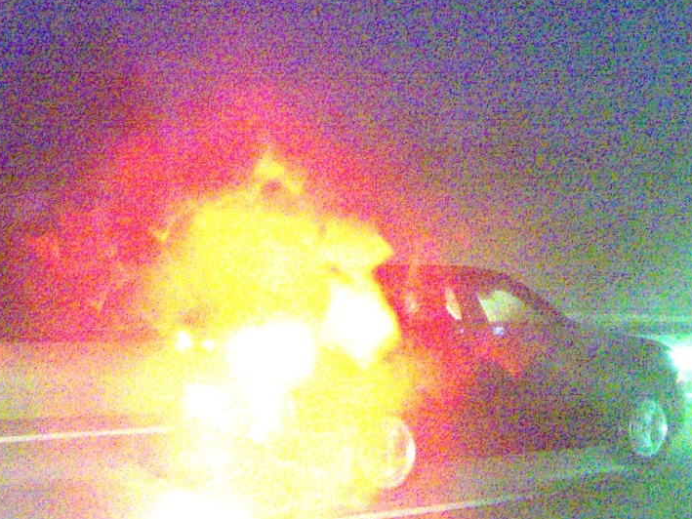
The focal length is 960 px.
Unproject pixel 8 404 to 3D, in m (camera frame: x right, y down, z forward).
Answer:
(-1.89, 0.78, 5.19)

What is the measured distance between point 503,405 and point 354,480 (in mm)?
1342

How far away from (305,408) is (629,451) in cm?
371

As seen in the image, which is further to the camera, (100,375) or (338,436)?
(338,436)

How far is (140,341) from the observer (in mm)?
5736

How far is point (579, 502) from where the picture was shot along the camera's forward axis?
6.79 metres

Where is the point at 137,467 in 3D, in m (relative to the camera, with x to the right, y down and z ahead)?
(-1.27, 1.21, 5.68)

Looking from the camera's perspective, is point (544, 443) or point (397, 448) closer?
point (397, 448)

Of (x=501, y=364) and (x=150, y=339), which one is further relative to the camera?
(x=501, y=364)

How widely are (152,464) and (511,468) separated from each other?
3.27 metres

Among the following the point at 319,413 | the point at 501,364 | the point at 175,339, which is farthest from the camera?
the point at 501,364

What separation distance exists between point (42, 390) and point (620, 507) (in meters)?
3.93

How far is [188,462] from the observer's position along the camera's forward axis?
5719 mm

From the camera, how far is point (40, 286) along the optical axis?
5.35m

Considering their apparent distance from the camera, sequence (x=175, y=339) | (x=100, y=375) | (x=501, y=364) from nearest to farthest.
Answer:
(x=100, y=375), (x=175, y=339), (x=501, y=364)

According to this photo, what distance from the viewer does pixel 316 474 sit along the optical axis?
7.27 meters

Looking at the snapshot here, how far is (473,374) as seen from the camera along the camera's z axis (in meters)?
7.54

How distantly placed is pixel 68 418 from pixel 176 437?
27.1 inches

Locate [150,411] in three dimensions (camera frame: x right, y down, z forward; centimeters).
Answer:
(-121, 90, 582)

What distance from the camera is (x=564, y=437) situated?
9.44 metres

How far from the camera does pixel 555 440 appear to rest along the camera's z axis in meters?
9.31

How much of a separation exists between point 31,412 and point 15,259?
2.81ft

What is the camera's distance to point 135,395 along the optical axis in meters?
5.79
